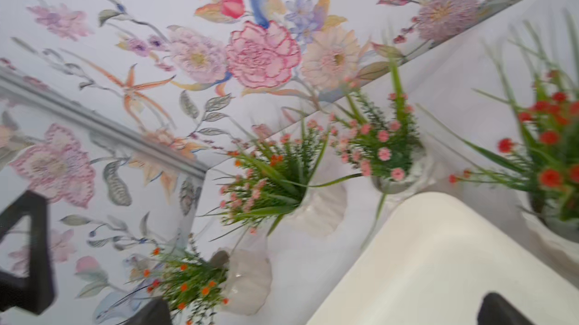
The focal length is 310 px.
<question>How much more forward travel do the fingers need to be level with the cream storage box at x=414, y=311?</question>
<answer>6.7 inches</answer>
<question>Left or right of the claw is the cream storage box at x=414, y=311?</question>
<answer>Right</answer>
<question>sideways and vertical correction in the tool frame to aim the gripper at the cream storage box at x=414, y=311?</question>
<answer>4.0 inches right, then 8.7 inches down</answer>
